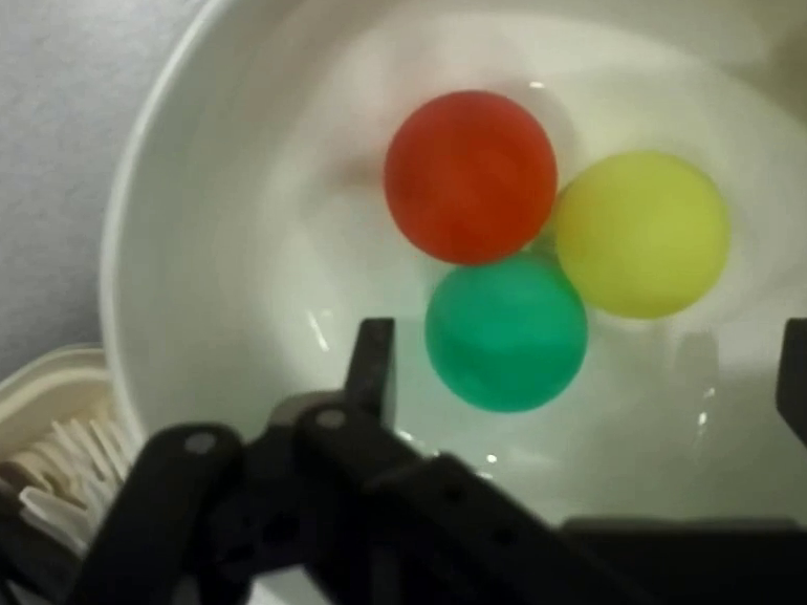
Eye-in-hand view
would the yellow ball at (644, 234) be more than 8 cm across
(yes/no)
No.
Ignore everything else; how wide is the green ball at (505, 330)? I need it in cm. Tell me briefly.
Around 4.1 cm, I'd say.
Quick check: width of the red ball at (472, 176)? I need it in cm. Tell me briefly.
Somewhere near 4.2 cm.
Which has the larger depth value, the white bowl or the yellow ball at (644, 234)? Tell me briefly.
The yellow ball.
